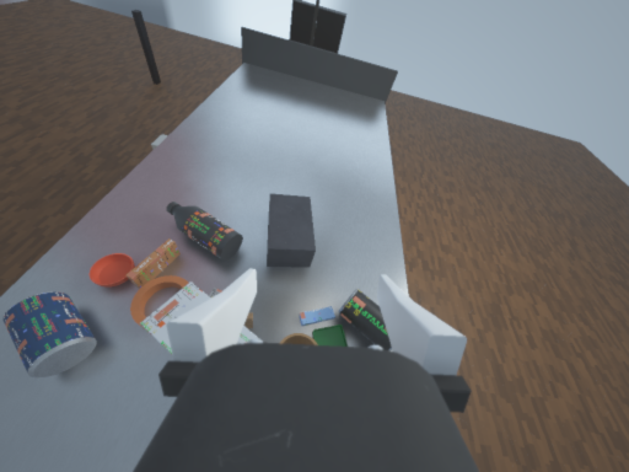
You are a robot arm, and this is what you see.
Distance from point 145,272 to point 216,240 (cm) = 14
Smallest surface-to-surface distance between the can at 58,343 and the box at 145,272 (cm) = 8
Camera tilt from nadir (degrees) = 39
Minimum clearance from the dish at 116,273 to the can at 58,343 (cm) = 4
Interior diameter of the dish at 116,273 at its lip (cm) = 7
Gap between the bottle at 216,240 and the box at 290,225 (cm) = 6
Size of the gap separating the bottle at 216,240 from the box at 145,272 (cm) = 3
